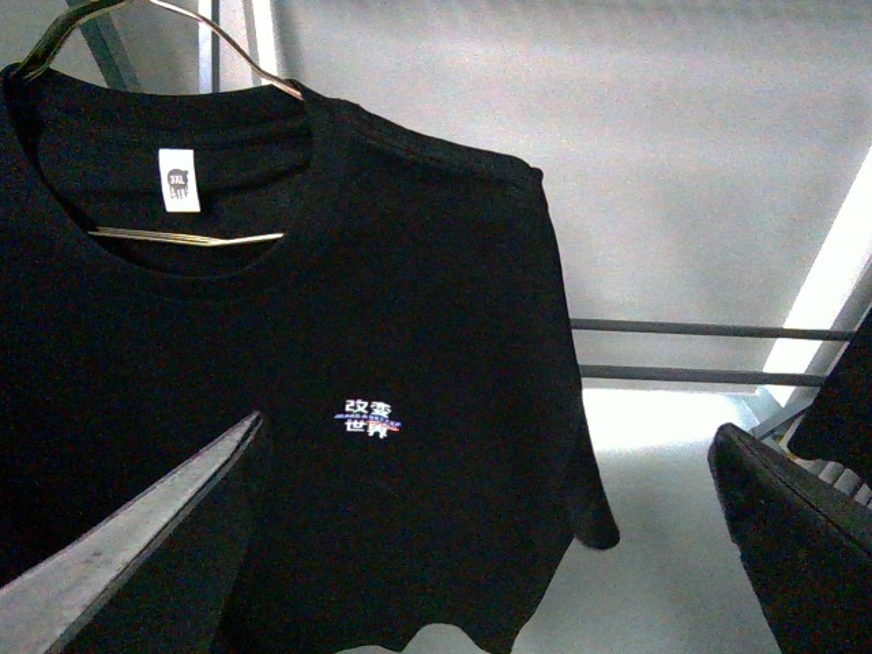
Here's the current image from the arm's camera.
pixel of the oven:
Can't see any oven.
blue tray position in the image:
Blue tray not found.
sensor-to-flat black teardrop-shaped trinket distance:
Not in frame.
